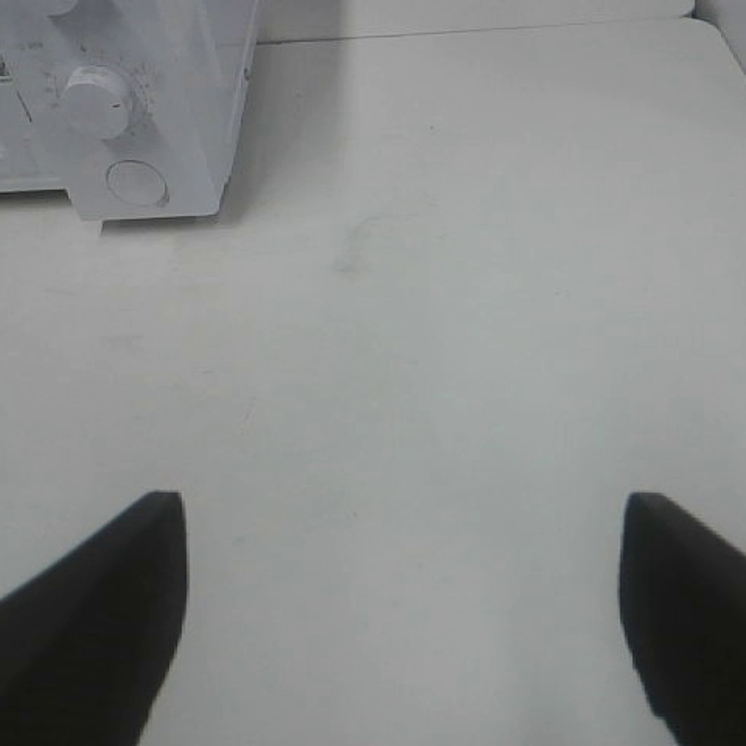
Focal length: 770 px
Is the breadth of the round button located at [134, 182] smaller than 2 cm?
no
